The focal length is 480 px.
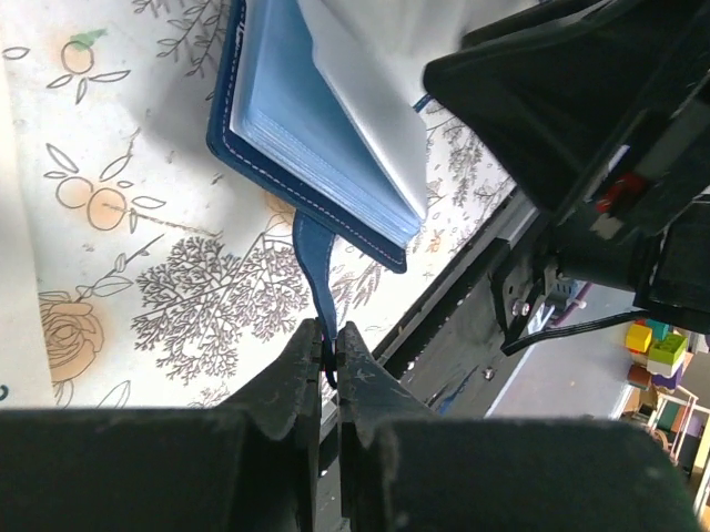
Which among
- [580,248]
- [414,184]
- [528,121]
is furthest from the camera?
[580,248]

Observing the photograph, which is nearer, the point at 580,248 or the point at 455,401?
the point at 455,401

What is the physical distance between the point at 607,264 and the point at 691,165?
250 millimetres

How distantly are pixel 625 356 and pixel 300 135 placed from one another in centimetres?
73.0

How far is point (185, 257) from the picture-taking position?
163 mm

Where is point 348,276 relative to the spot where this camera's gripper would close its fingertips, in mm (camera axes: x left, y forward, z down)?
(-5, 79, -15)

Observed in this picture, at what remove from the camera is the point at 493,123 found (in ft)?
0.578

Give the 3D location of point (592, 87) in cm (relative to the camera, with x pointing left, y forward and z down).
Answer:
(-7.0, 14.3, -5.3)

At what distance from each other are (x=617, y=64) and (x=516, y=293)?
235 millimetres

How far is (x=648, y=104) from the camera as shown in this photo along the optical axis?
124 mm

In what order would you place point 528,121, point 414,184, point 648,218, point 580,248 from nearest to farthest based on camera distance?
point 648,218 → point 528,121 → point 414,184 → point 580,248

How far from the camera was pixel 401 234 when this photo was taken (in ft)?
0.610

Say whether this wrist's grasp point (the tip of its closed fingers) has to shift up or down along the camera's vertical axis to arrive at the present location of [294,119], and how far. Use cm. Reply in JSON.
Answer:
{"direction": "up", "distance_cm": 6.4}

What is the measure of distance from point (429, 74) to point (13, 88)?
13.6 centimetres

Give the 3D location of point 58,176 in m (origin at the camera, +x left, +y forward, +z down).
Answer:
(0.083, 0.128, -0.025)

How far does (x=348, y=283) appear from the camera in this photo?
22.9cm

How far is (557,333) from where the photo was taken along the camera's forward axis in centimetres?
39.6

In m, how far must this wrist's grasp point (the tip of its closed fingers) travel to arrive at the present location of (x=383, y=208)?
0.052

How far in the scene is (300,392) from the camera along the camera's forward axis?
0.087 metres

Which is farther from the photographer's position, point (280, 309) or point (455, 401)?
point (455, 401)

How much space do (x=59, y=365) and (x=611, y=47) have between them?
0.597 ft

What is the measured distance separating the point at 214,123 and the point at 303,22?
0.156 feet

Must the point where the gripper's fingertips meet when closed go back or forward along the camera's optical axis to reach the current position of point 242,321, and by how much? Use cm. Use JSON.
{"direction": "forward", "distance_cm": 3.8}

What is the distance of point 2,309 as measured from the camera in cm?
12.4

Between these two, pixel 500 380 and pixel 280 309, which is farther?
pixel 500 380

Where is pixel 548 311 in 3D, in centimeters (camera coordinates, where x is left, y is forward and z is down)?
(-16.8, 42.0, 4.0)

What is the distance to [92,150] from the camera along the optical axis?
0.437 feet
